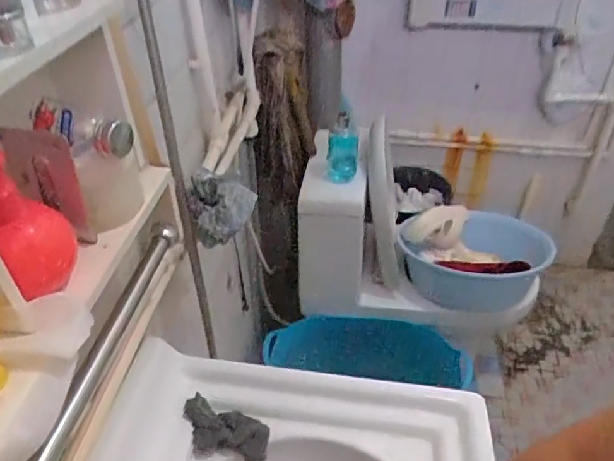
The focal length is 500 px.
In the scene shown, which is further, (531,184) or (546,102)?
(531,184)

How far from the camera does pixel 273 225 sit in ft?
4.189

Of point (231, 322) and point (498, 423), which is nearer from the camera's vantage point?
point (231, 322)

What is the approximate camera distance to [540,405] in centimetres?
159.8

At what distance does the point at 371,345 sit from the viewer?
4.824ft

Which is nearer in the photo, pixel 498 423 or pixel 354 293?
pixel 354 293

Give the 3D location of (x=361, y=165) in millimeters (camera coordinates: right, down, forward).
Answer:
(140, -165, 1276)

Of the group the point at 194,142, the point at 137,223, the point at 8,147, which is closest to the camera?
the point at 8,147

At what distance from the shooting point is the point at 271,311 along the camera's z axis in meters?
1.389

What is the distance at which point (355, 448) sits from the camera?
64.3 cm

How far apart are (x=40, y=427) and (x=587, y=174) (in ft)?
6.357

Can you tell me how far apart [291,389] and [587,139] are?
1.529 metres

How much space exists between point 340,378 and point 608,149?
157.0 cm

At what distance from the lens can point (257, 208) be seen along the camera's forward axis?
125.3cm

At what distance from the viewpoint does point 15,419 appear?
0.307 meters

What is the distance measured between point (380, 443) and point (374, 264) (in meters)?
0.727

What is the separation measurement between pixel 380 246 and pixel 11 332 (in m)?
1.083

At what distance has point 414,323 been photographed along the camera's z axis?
1.414 metres

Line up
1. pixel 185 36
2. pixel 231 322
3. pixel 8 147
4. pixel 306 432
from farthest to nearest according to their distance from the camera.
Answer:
pixel 231 322 → pixel 185 36 → pixel 306 432 → pixel 8 147

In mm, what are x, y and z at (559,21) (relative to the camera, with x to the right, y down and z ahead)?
(762, -631, 1505)

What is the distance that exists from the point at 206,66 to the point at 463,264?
3.023ft

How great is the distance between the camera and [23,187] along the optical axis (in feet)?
1.332

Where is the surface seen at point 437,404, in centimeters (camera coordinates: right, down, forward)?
(17.3, 23.1, 66.2)
